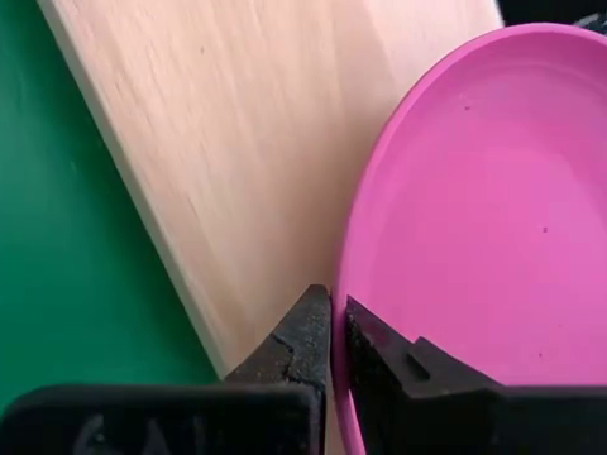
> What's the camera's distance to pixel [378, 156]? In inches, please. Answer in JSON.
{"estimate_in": 4.3}
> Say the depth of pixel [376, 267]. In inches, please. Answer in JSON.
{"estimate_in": 4.8}
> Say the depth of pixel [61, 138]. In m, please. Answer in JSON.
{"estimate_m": 0.128}
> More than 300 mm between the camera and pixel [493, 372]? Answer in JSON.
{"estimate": false}
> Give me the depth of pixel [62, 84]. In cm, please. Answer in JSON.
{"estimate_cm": 12.9}
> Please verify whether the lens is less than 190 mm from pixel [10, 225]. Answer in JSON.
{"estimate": true}
